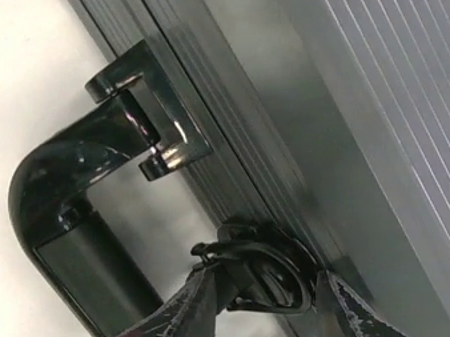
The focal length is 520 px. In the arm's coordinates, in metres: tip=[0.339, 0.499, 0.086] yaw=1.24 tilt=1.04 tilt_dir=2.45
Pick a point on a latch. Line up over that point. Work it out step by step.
Latch: pixel (248, 249)
Going straight down, the gripper lands at: (251, 281)
Offset right in the image ≈ -0.002 m
Offset up in the image ≈ 0.010 m
Image right, in the arm's axes = (cos(yaw), sin(yaw)) = (cos(1.24), sin(1.24)) = (0.325, 0.946)
Image up, in the arm's axes = (-sin(yaw), cos(yaw)) = (-0.946, 0.325)
Move = offset right · image right + offset up · image up = -0.002 · (0.325, 0.946) + 0.010 · (-0.946, 0.325) = (-0.010, 0.001) m
Goal = tip + move = (0.339, 0.499) + (-0.010, 0.001) = (0.329, 0.500) m
Length of the move = √((-0.010)² + 0.001²) = 0.010 m
Lined up before the move (within 0.02 m)? 0.010 < 0.02, so yes
